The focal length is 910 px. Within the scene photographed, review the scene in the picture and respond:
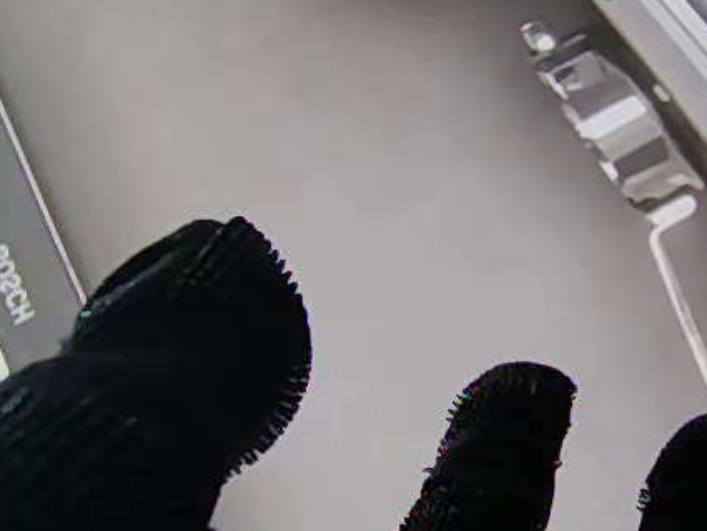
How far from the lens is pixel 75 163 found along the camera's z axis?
58.9 centimetres

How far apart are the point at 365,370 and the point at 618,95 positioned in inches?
8.39

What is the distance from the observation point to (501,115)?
53.0 cm

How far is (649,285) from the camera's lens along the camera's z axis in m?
0.466

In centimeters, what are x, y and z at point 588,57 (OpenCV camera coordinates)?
(14.0, -12.4, 52.8)

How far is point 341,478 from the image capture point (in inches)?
18.63

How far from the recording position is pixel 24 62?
0.625m

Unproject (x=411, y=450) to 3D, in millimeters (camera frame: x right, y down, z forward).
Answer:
(31, 94, 468)

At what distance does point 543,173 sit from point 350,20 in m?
0.164

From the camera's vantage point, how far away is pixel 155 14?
618mm

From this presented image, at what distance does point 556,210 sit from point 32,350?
0.293 meters

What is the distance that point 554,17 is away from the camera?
1.790 feet

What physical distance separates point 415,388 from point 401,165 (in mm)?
133

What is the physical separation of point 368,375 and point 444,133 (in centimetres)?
14.8

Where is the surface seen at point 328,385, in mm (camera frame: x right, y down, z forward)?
(-10, 63, 494)

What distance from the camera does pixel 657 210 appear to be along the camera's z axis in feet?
1.569

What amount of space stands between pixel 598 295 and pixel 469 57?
0.173 metres

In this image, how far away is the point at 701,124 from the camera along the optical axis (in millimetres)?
492
